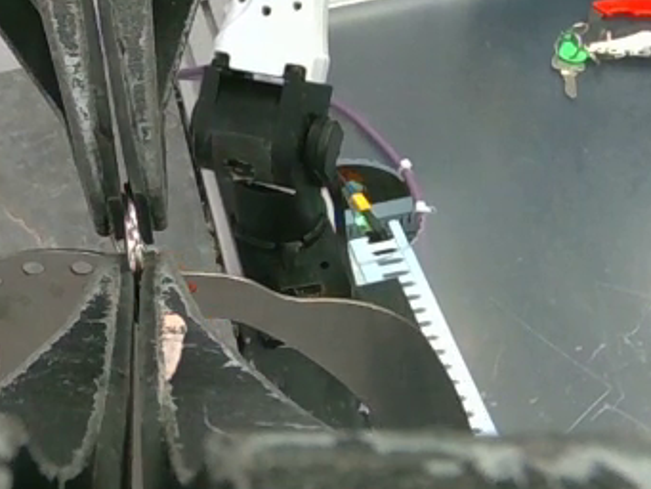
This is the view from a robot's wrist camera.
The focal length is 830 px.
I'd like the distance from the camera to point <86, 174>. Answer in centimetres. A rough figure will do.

Approximately 13 cm

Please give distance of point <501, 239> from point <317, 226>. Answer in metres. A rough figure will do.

Approximately 0.13 m

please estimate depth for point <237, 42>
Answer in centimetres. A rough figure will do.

Approximately 48 cm

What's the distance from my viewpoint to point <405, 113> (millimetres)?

Approximately 691 mm

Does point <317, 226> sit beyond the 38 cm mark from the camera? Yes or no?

Yes

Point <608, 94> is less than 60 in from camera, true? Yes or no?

Yes

